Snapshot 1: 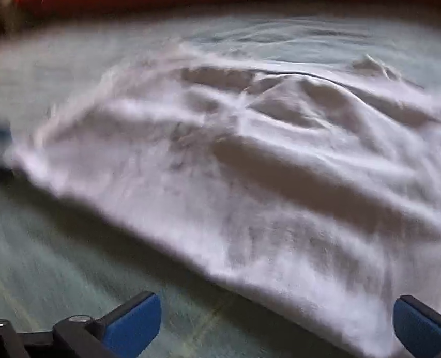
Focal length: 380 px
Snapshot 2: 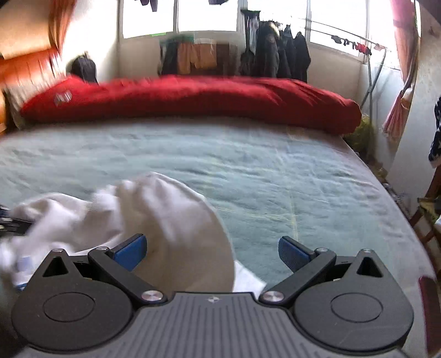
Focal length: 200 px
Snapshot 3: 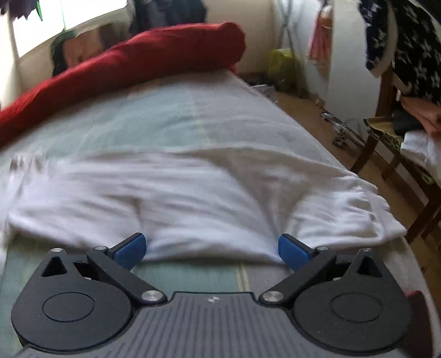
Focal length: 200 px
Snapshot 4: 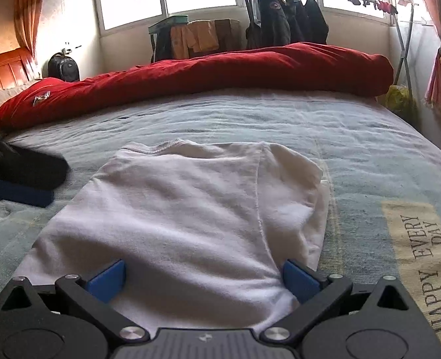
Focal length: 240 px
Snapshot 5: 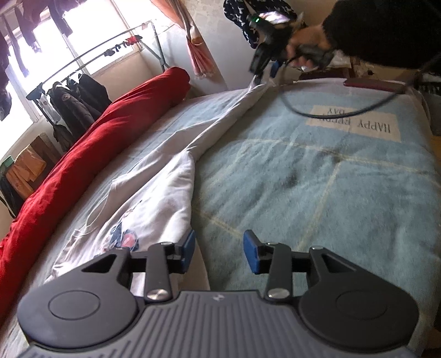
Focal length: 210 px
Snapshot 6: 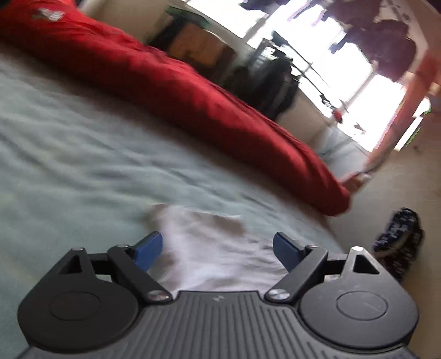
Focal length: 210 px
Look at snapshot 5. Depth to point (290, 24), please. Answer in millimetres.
282mm.
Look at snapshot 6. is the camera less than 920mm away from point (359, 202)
No.
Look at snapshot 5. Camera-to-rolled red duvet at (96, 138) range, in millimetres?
592mm.
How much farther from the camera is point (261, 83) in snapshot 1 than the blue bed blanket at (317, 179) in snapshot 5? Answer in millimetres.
106mm.
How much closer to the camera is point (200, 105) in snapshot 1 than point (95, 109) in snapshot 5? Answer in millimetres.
1319mm.
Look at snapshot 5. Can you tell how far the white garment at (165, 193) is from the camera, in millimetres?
251mm.
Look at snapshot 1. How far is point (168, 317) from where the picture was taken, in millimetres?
181mm.
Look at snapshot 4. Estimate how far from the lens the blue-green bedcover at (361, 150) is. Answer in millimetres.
314mm.
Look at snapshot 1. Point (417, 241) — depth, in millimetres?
170mm.
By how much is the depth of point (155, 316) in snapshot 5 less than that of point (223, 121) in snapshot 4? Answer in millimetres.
380mm.
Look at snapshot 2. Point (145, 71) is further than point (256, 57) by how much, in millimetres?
917mm.
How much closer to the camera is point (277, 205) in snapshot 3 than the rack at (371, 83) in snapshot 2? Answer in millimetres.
1359mm.
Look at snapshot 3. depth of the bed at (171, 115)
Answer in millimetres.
294mm.
